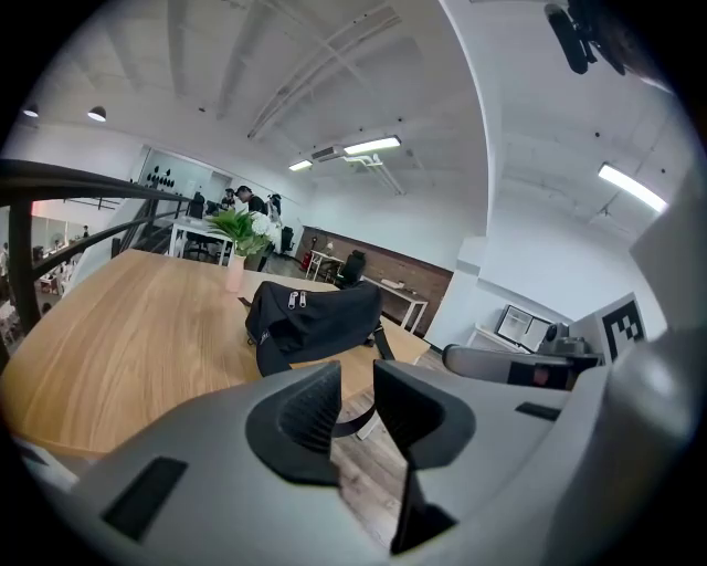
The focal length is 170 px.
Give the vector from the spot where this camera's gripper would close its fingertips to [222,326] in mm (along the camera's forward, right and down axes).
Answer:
(211, -311, 52)

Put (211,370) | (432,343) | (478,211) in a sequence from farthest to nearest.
1. (432,343)
2. (478,211)
3. (211,370)

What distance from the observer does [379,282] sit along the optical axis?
2.960m

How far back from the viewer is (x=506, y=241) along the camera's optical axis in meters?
2.104

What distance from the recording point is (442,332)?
2.621 meters

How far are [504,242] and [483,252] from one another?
1.451 ft

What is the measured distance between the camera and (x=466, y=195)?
8.515 feet

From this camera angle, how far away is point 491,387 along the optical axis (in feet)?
0.152

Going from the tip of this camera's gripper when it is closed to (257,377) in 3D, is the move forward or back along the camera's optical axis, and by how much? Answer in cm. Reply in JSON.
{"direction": "forward", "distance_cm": 13.4}

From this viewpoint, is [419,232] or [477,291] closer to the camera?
[477,291]

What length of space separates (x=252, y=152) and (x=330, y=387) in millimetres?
6372

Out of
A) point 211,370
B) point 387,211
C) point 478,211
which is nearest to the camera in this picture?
point 211,370

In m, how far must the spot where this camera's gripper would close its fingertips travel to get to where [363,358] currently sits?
0.368

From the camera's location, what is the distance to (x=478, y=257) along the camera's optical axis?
7.432 feet

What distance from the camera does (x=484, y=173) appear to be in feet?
3.528

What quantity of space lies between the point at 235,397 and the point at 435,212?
11.992 ft

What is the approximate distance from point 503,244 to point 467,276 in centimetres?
80.6

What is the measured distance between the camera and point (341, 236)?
4435 mm

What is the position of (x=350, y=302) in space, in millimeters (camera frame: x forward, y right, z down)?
(449, -8, 57)

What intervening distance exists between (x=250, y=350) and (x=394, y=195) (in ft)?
13.329

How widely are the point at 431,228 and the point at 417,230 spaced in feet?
0.969

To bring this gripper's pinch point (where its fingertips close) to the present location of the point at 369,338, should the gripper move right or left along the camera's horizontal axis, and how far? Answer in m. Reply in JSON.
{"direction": "right", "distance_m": 0.045}

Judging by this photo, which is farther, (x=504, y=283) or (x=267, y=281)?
(x=504, y=283)

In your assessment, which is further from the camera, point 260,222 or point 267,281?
point 260,222

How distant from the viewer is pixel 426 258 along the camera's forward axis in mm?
3044

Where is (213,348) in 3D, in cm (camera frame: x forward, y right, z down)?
(25.1, -26.8, 13.0)

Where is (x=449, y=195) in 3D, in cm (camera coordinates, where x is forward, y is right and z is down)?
(281.2, 188.0, -170.3)
